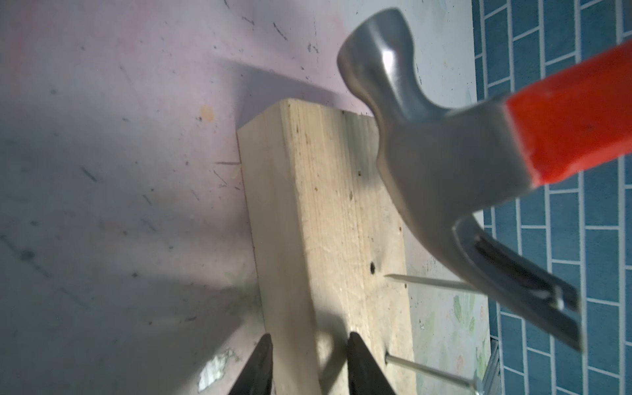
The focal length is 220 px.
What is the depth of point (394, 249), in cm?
12.6
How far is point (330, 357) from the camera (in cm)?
8.8
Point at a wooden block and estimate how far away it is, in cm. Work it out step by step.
Location: (326, 221)
Edges: (308, 102), (345, 351)
Apparent span = √((345 − 308)² + (351 − 102)²) = 252 px
Physical span ≈ 9.7 cm
Distance = focal length × physical span / apparent span = 220 × 9.7 / 252 = 8.5 cm
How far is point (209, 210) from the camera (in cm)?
9.6
